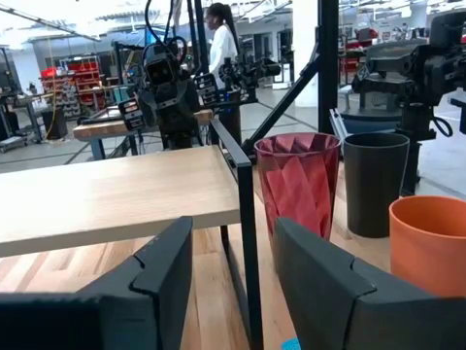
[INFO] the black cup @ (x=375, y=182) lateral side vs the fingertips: right
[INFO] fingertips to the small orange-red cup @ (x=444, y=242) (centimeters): 22.1
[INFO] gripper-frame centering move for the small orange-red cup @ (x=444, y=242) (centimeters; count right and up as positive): [17.3, -7.6]
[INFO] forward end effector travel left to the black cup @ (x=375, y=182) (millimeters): 273
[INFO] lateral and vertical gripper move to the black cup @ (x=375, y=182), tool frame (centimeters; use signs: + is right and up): [19.7, -8.5]
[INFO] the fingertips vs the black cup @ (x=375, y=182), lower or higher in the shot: lower
